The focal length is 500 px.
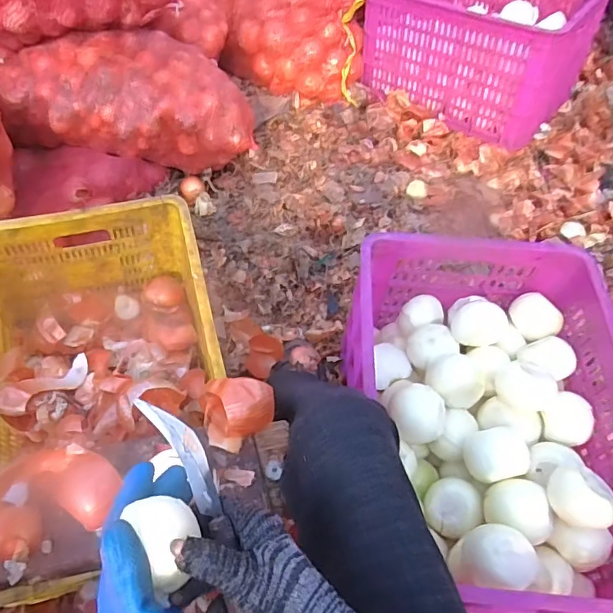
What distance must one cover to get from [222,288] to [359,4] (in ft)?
2.75

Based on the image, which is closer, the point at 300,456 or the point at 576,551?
the point at 300,456

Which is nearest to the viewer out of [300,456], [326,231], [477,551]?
[300,456]

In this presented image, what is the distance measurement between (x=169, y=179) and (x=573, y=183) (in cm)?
95.5

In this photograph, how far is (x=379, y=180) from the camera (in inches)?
51.51

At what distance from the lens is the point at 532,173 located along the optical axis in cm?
128.8

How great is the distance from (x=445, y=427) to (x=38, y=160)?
105.5cm

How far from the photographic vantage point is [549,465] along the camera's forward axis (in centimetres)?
73.1

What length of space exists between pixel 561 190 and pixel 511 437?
2.419ft

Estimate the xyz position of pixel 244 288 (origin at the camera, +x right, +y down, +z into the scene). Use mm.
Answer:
(-133, -36, 1058)

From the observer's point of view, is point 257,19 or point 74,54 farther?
point 257,19

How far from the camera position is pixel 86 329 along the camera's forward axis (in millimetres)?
891

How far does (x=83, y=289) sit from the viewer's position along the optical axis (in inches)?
34.31

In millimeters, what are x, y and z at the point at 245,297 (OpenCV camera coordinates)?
(-129, -18, 1051)

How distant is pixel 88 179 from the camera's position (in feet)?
3.83

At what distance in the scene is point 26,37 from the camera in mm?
1125

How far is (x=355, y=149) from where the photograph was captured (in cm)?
137.1

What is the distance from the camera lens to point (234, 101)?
3.812 ft

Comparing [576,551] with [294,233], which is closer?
[576,551]

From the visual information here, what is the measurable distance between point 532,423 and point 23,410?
0.76 metres

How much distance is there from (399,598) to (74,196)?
3.458ft

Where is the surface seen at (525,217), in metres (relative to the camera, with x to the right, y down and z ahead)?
(0.492, -0.198, 1.206)

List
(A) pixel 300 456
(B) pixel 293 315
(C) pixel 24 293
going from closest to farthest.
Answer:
1. (A) pixel 300 456
2. (C) pixel 24 293
3. (B) pixel 293 315
